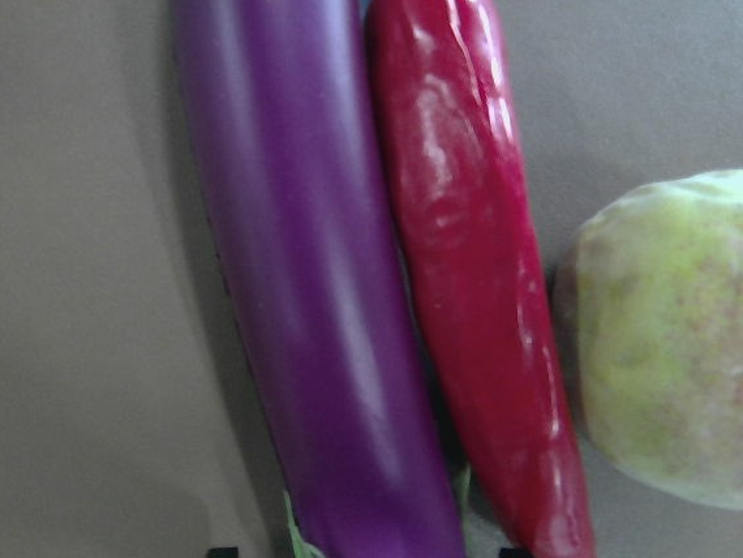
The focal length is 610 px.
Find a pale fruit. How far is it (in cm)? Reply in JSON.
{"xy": [648, 284], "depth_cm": 12.6}
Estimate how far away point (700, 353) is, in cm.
11.7
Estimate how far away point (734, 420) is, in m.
0.116
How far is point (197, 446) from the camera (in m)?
0.153
